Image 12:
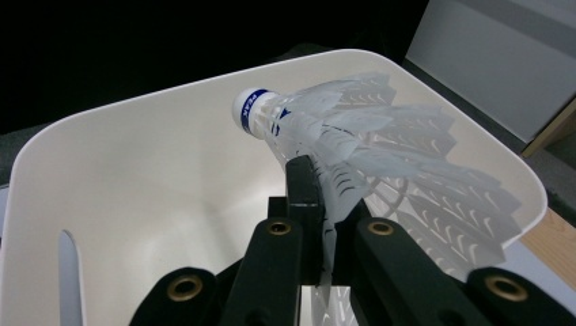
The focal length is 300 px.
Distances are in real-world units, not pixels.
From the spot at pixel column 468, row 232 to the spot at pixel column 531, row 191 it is 9.8 centimeters.
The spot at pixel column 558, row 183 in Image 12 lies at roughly 117.3 centimeters from the camera.
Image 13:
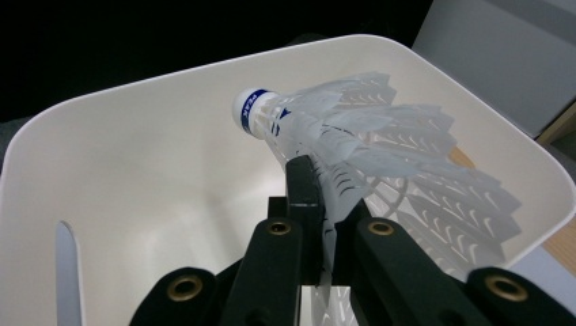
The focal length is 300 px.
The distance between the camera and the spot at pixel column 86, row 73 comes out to 93.6 centimeters.
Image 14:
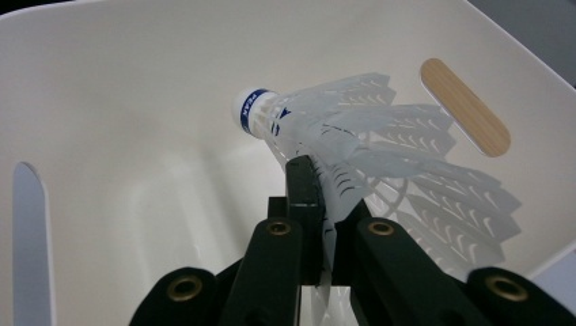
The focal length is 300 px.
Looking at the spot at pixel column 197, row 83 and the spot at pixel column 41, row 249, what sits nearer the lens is the spot at pixel column 41, row 249.
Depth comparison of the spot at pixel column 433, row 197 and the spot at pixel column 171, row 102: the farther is the spot at pixel column 171, row 102.
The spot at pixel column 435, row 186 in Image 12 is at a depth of 10.8 centimeters.
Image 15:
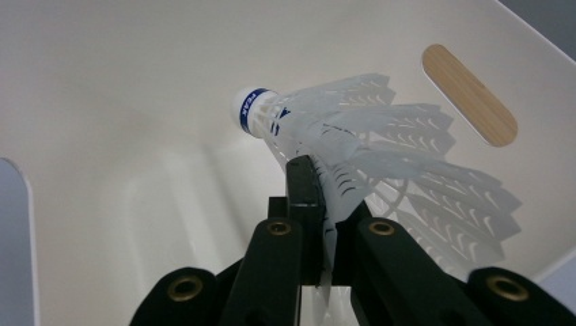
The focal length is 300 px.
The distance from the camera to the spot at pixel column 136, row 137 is 21.2 centimeters.
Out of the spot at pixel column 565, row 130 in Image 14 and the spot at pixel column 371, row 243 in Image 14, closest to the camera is the spot at pixel column 371, row 243 in Image 14.
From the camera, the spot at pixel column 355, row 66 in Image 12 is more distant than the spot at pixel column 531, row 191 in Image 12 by 8.9 centimeters.
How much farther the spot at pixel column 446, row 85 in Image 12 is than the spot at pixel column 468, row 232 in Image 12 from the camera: 130.0 centimeters.
